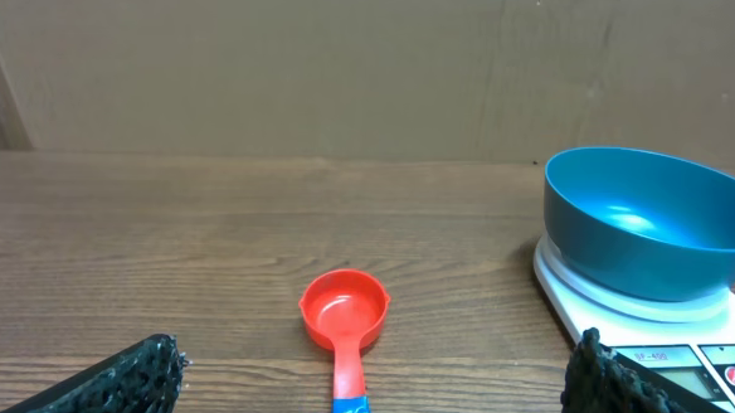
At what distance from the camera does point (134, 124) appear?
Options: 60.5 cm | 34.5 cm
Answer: 60.5 cm
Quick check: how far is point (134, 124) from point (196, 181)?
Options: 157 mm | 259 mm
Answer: 157 mm
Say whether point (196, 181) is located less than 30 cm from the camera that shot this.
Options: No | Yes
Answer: No
